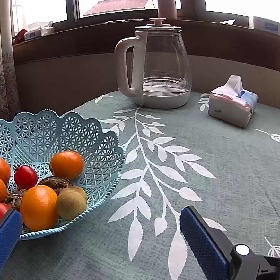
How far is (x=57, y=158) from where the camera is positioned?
21.7 cm

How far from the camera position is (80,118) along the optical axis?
276 millimetres

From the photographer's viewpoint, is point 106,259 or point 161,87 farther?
point 161,87

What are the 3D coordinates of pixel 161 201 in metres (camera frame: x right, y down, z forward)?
(0.025, 0.067, 0.213)

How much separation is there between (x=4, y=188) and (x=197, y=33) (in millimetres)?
643

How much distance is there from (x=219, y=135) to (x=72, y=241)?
28.5cm

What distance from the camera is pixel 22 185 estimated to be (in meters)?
0.19

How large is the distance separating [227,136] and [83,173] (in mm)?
249

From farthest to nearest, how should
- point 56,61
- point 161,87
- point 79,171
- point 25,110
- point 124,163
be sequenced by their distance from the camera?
point 25,110, point 56,61, point 161,87, point 124,163, point 79,171

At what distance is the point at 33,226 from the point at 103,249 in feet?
0.22

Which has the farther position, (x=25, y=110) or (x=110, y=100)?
(x=25, y=110)

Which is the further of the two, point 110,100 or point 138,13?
point 138,13

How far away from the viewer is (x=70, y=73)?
0.76 metres

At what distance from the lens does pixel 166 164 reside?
270mm

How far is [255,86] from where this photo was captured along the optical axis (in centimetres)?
54.7

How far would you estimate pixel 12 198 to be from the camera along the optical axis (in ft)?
0.54

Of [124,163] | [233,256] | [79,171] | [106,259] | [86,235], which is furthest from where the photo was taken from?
[124,163]

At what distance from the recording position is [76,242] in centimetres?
15.8

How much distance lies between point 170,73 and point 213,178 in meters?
0.28

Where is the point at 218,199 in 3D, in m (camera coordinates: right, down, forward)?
(0.096, 0.067, 0.215)

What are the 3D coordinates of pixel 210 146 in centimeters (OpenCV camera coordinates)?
(11.4, 0.8, 30.5)

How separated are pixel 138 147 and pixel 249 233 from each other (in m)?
0.20

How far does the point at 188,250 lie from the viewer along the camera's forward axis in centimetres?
15.8
